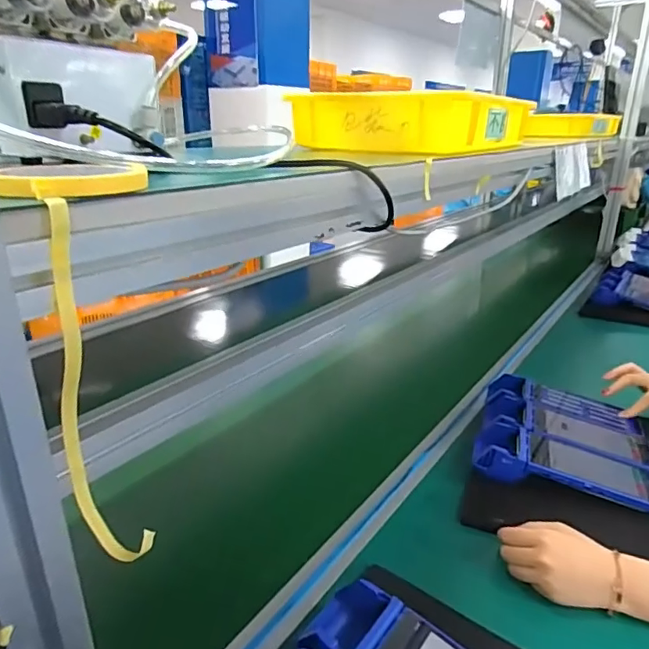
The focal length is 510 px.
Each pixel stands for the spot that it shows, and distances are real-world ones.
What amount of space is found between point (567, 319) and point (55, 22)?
1266mm

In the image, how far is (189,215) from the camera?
37.6 centimetres

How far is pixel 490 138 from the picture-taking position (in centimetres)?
77.9

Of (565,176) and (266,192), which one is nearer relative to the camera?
(266,192)

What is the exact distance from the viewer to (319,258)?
3.048 ft

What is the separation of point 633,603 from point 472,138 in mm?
570

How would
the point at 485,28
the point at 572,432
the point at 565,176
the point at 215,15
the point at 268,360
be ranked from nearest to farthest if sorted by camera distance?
1. the point at 268,360
2. the point at 572,432
3. the point at 565,176
4. the point at 485,28
5. the point at 215,15

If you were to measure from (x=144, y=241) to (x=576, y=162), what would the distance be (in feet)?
3.639

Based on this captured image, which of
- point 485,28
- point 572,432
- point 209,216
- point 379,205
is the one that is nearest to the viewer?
point 209,216

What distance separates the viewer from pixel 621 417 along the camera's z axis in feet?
2.655

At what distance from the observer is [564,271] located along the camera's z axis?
8.750 ft

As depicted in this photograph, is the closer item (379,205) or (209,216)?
(209,216)

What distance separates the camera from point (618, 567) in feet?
1.685

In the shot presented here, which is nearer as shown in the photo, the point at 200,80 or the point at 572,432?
the point at 572,432

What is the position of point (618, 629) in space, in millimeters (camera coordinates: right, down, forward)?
(284, 294, 496)

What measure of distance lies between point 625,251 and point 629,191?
26.66 inches

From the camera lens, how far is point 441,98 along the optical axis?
650 mm

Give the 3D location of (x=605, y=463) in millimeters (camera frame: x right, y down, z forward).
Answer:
(375, 185, 684)

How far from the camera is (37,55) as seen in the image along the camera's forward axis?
0.377 meters

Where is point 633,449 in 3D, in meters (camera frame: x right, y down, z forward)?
(0.434, 0.175, 0.720)

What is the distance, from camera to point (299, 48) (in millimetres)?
2587

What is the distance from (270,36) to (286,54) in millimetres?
131

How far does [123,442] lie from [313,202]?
274mm
